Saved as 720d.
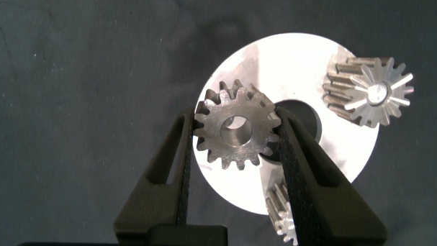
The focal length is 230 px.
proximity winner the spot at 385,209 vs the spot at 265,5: The spot at 265,5.
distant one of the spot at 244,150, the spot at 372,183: The spot at 372,183.
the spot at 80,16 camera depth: 14 cm.
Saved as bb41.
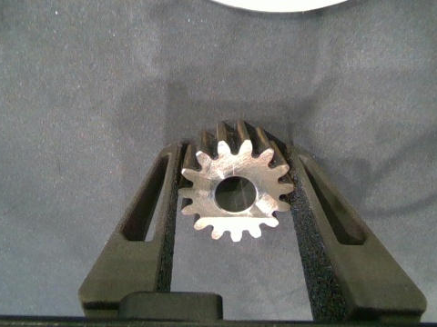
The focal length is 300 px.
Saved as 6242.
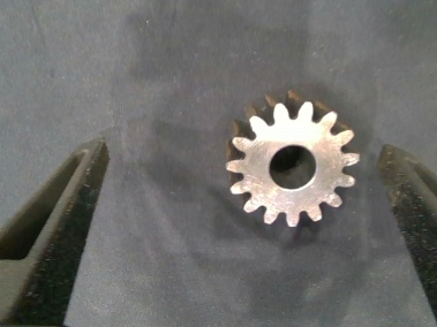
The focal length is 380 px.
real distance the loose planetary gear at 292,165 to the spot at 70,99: 8 cm.
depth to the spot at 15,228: 8 cm.
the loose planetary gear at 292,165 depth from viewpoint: 13 cm.
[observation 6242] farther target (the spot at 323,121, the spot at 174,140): The spot at 174,140.
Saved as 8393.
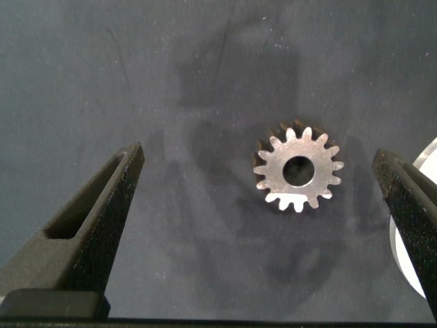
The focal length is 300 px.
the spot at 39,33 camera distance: 15 cm.
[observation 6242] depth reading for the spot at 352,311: 17 cm.
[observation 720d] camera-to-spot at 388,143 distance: 19 cm.
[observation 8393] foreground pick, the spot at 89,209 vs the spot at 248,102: The spot at 89,209.
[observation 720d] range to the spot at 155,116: 17 cm.
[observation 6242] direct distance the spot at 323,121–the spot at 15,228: 9 cm.
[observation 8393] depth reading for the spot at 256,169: 14 cm.
